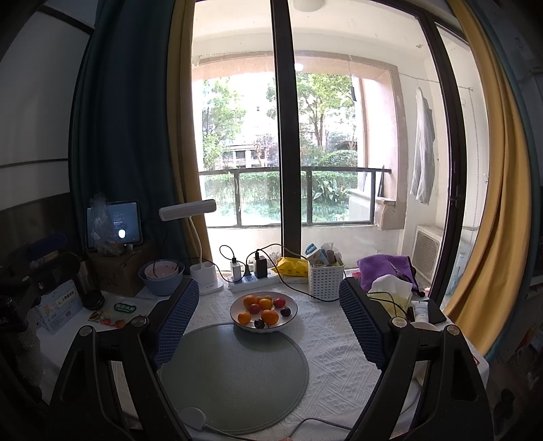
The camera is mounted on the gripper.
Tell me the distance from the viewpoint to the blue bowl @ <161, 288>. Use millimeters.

around 573 mm

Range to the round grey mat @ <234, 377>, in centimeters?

around 32.4 cm

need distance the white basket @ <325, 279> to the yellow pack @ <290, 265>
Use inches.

around 6.5 in

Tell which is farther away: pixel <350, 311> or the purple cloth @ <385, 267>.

the purple cloth @ <385, 267>

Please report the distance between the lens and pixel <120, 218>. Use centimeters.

around 66.3 cm

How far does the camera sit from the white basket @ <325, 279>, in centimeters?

around 55.3 cm

